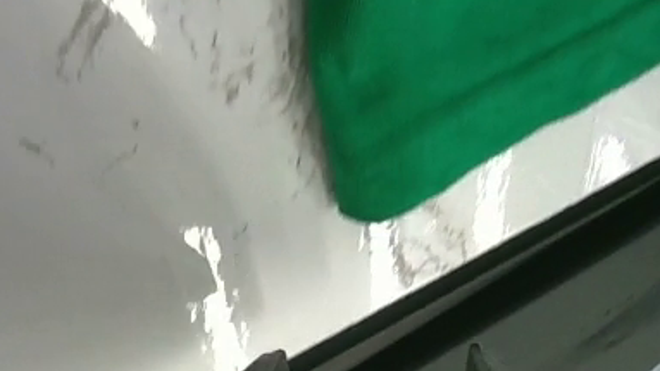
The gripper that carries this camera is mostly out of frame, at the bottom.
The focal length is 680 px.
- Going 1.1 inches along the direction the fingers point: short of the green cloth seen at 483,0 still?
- yes
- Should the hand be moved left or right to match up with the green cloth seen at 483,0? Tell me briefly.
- Right, as far as I can tell.
